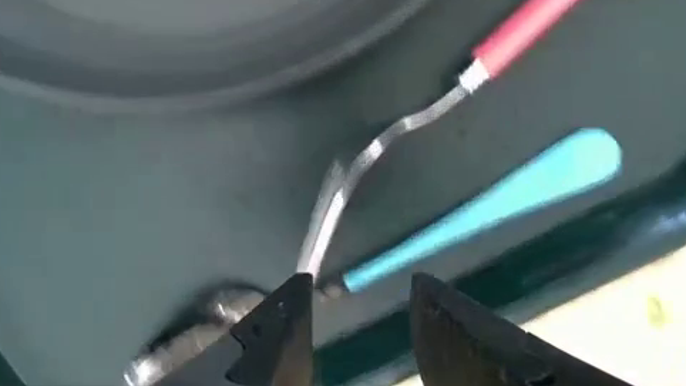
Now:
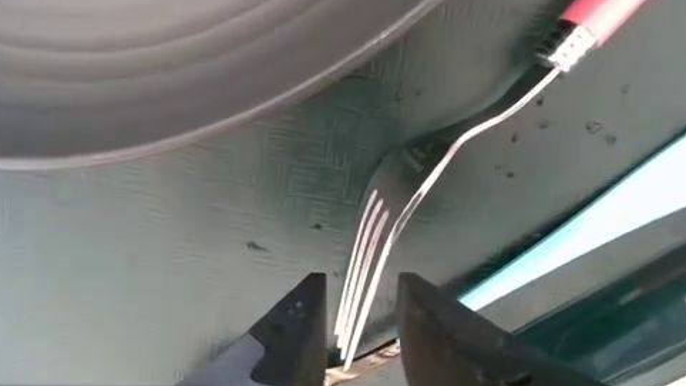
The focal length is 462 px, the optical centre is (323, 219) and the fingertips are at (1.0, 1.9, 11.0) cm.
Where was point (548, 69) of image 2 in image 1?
[460, 91]
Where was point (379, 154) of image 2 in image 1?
[340, 144]
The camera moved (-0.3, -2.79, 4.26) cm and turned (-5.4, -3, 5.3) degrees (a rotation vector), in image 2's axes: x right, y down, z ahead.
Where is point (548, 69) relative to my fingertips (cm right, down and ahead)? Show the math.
In image 1: (460, 91)
Lens distortion: small
Corrected for the turn = (460, 91) rotated by (5.4, 3, -5.3) degrees = (477, 26)
Disparity in x = 477 − 548 = -71 px
Pixels from centre = 477 − 323 = 154 px
Depth = (focal length × move right − pixels from centre × move ahead) / disparity = (462 × (-0.3) − 154 × 4.26) / (-71) = (-138.6 − 656.04) / (-71) = -794.64 / (-71) = 11.2 cm
Right of the camera = (x − centre x) × depth / focal length = (548 − 323) × 11.2 / 462 = 5.5 cm
Down from the camera = (y − centre y) × depth / focal length = (69 − 219) × 11.2 / 462 = -3.6 cm
From the fingertips = (right, down, depth) − fingertips = (5.5, -3.6, 11.2) − (1.0, 1.9, 11.0) = (4.5, -5.5, 0.2) cm
If I closed now, would that point be between the fingertips? no
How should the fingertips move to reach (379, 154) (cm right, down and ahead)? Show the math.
In image 1: (340, 144)
Lens distortion: small
Corrected for the turn = (340, 144) rotated by (5.4, 3, -5.3) degrees = (356, 96)
Disparity in y = 96 − 154 = -58 px
Pixels from centre = 96 − 219 = -123 px
Depth = (focal length × move down − pixels from centre × move ahead) / disparity = (462 × (-2.79) − (-123) × 4.26) / (-58) = (-1288.98 − (-523.98)) / (-58) = -765 / (-58) = 13.2 cm
Right of the camera = (x − centre x) × depth / focal length = (379 − 323) × 13.2 / 462 = 1.6 cm
Down from the camera = (y − centre y) × depth / focal length = (154 − 219) × 13.2 / 462 = -1.9 cm
From the fingertips = (right, down, depth) − fingertips = (1.6, -1.9, 13.2) − (1.0, 1.9, 11.0) = (0.6, -3.8, 2.2) cm
If I closed now, would that point be between the fingertips? no
